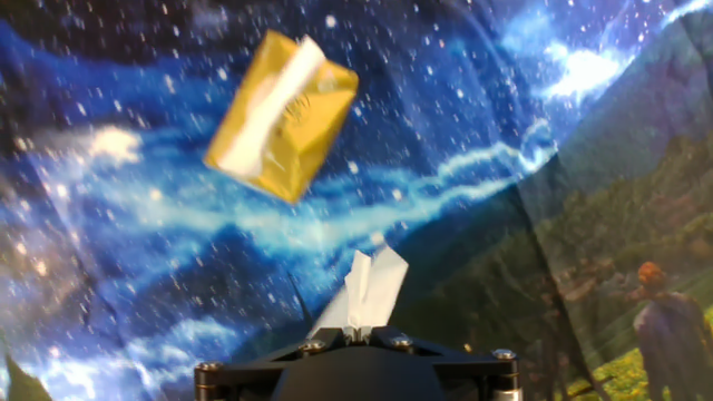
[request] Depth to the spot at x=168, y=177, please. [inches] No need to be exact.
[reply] I'd say 19 in.
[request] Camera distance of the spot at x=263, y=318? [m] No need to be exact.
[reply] It's roughly 0.50 m from the lens.
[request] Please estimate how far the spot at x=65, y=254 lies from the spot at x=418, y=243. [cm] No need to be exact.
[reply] About 34 cm, straight-line.
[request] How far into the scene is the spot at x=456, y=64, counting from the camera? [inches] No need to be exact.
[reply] It's roughly 20 in from the lens.
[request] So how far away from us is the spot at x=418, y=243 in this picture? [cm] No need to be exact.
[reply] It's about 51 cm away.
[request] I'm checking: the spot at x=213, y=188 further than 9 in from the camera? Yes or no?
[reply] Yes.
